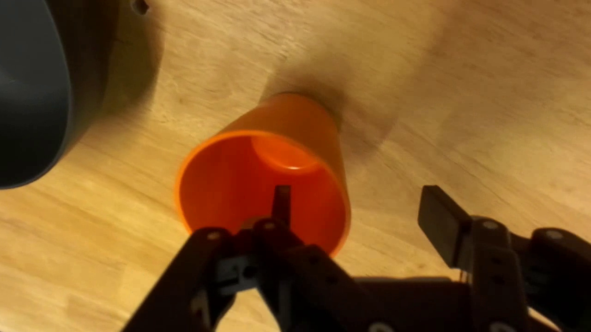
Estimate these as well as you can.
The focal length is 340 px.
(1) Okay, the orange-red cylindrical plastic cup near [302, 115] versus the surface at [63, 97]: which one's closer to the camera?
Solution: The orange-red cylindrical plastic cup near [302, 115] is nearer the lens.
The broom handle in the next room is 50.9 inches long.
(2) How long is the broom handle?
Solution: The broom handle is 50.9 inches long.
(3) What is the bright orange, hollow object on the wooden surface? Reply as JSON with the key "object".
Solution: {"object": "cup"}
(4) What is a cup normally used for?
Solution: Holding drinks
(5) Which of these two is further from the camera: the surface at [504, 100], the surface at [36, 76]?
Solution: The farther one is the surface at [36, 76].
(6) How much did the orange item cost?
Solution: The photo can't show what it cost, so I can't tell.
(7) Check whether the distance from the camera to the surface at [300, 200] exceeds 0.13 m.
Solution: Yes.
